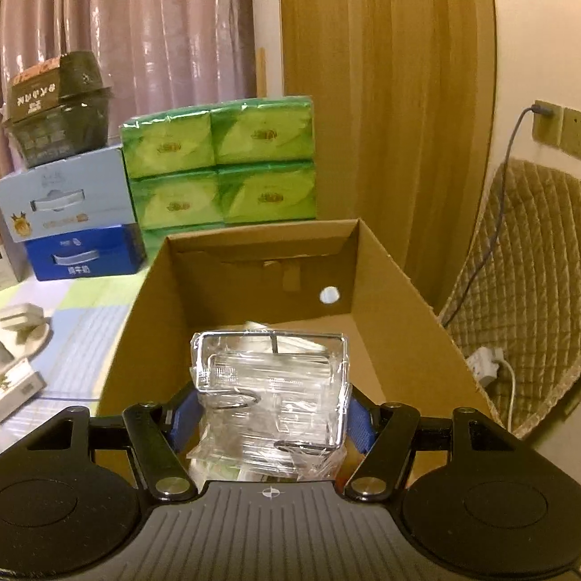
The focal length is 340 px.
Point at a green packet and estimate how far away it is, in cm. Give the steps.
Position in the image: (262, 192)
Opposite edges: (220, 195), (314, 189)
Size in pixels = sqrt((314 - 220)^2 + (195 - 189)^2) = 94 px
Real size ≈ 12.6 cm
Distance = focal length * real size / size in pixels = 340 * 12.6 / 94 = 45.6 cm
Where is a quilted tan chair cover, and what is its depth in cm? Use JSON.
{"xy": [548, 297], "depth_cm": 43.3}
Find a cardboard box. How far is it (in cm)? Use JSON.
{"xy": [78, 192], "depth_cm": 42.9}
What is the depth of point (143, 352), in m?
0.238
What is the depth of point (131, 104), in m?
1.154
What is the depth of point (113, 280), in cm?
50.6
